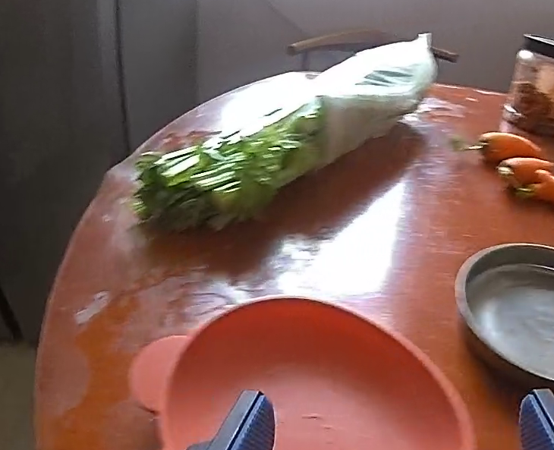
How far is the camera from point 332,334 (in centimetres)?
25.0

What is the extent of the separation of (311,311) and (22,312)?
1205 mm

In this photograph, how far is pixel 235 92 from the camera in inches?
26.43

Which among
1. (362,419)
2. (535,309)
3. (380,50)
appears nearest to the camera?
(362,419)

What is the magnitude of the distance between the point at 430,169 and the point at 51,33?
0.73m

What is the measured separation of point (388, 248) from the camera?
35.1 cm

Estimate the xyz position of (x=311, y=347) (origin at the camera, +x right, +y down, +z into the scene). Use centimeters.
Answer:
(1.8, 6.7, 24.9)

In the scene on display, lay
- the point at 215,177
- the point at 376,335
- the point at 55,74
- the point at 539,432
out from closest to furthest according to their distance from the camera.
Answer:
the point at 539,432 → the point at 376,335 → the point at 215,177 → the point at 55,74

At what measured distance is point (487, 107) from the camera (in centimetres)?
67.0

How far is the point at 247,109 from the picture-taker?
603 millimetres

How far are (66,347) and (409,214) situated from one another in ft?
0.96

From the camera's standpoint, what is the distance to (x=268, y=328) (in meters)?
0.25

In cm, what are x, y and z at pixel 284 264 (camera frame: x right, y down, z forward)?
(0.6, 2.8, 33.6)

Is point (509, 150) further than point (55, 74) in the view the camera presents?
No

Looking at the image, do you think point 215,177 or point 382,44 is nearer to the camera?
point 215,177

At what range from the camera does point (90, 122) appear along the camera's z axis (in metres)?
0.85

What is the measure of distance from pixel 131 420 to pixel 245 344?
0.08 metres

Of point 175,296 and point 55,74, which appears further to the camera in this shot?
point 55,74

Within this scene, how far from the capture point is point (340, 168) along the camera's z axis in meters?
0.47

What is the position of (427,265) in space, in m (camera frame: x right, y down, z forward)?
(0.111, 0.030, 0.332)

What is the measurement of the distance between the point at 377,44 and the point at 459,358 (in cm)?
124.5

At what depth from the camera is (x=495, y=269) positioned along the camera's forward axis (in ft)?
1.03

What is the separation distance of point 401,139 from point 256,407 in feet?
1.56
